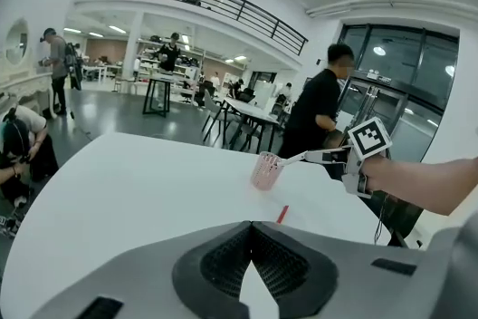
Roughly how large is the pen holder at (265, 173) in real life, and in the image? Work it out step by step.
Actual span ~ 12.8 cm
Opposite edges: (258, 187), (274, 154)
Apparent span = sqrt((274 - 258)**2 + (187 - 154)**2) = 37 px
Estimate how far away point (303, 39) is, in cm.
412.8
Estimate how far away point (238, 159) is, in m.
0.562
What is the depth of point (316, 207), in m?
0.451
